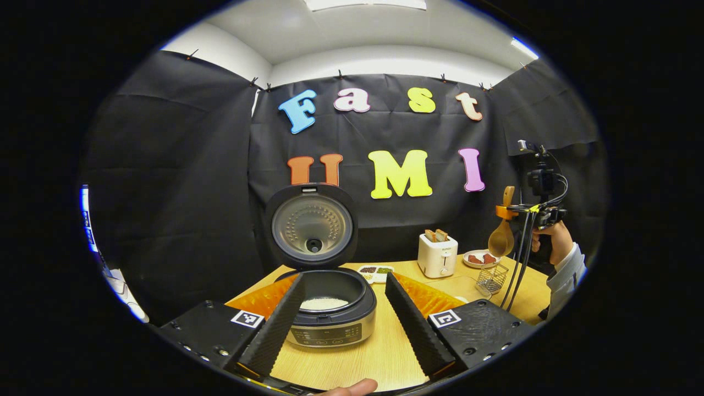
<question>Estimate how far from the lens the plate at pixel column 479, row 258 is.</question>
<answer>63.3 cm</answer>
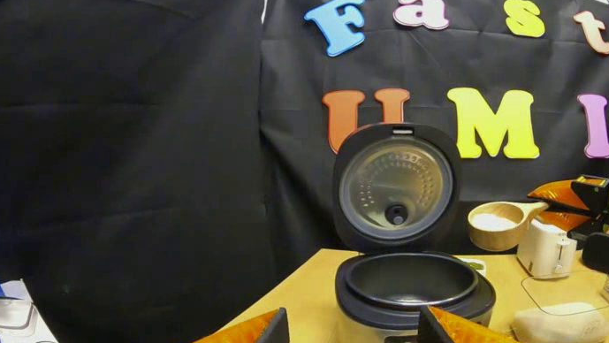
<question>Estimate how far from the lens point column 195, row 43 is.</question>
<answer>86.7 cm</answer>
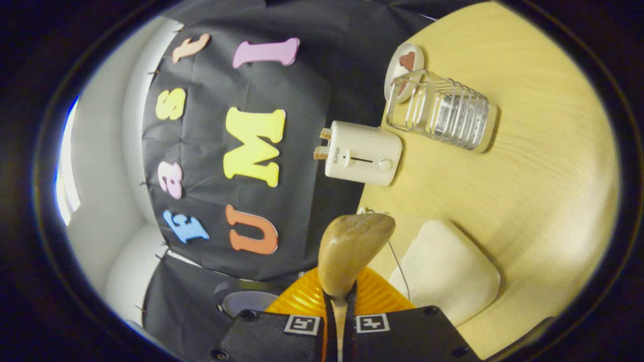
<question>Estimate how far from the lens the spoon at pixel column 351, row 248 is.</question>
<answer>8.6 cm</answer>
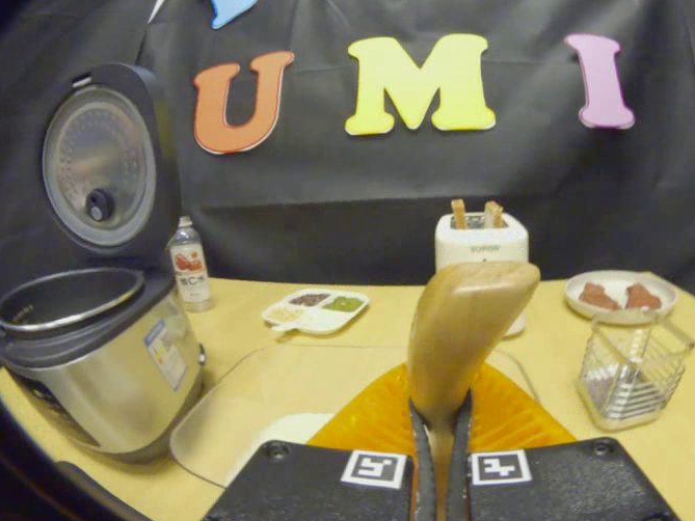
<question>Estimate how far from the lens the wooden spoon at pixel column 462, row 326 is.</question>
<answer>8.9 cm</answer>
